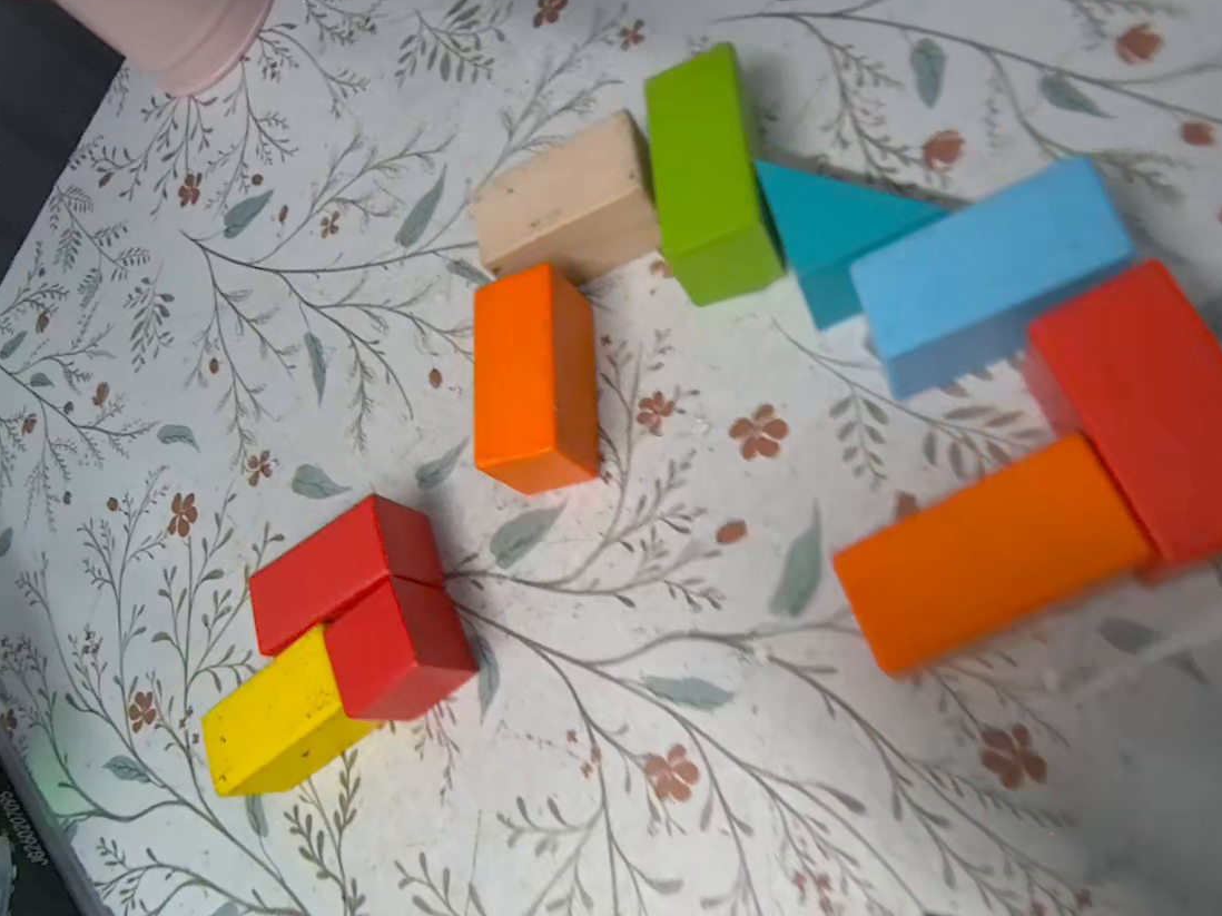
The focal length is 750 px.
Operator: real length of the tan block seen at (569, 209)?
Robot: 6.0 cm.
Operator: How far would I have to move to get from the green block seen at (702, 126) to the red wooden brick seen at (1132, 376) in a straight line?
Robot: 13.4 cm.
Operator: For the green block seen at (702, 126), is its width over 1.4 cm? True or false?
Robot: True.
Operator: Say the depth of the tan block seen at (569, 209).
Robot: 23.4 cm.
